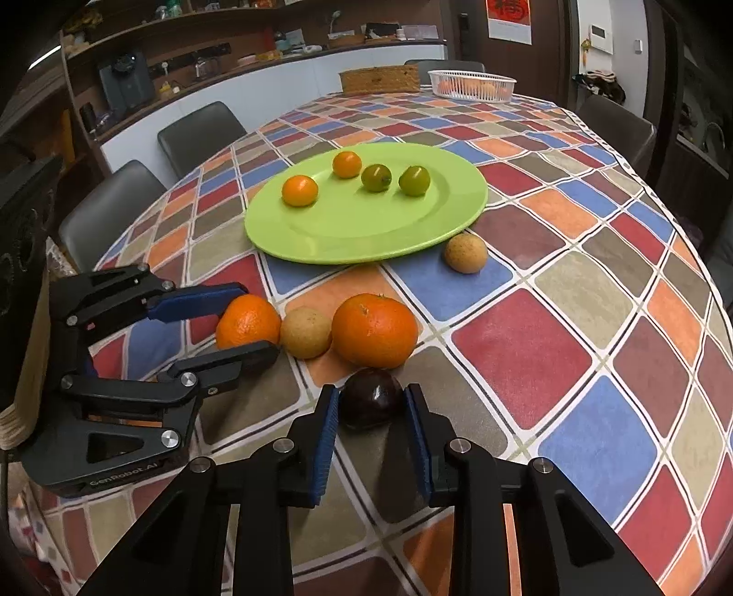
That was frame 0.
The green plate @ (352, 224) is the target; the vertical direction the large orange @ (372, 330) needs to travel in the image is up.
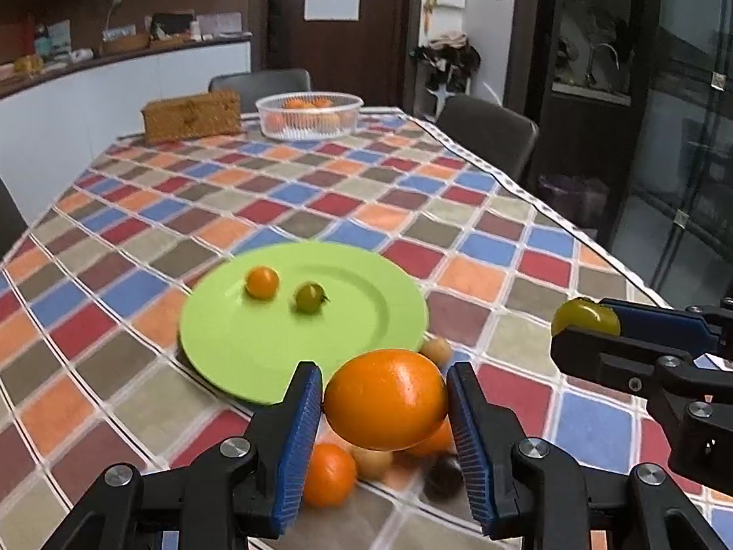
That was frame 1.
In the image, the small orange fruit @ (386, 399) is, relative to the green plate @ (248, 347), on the right.
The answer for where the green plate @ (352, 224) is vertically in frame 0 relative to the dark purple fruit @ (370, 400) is up.
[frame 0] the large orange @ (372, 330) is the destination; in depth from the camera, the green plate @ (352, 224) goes closer
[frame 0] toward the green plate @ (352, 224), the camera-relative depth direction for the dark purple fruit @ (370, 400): farther
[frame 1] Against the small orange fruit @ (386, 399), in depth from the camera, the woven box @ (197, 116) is farther.
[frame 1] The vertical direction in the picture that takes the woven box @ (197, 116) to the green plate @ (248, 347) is down.
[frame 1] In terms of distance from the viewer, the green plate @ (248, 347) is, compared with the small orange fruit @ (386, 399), farther.
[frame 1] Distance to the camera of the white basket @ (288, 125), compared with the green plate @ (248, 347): farther.
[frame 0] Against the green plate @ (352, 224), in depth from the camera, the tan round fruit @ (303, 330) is closer.
